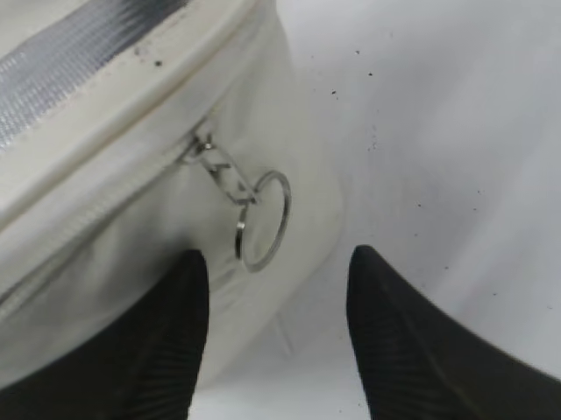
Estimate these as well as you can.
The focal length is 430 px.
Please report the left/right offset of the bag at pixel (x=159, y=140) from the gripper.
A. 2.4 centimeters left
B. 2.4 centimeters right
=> A
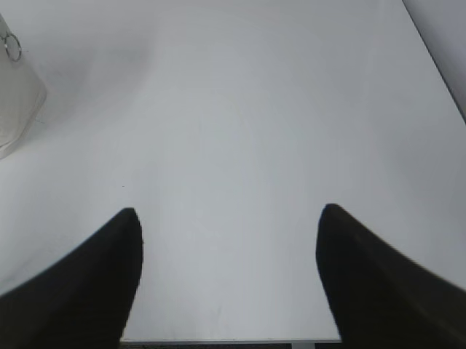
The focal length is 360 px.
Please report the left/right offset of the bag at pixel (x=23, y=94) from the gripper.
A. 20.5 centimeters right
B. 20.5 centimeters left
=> B
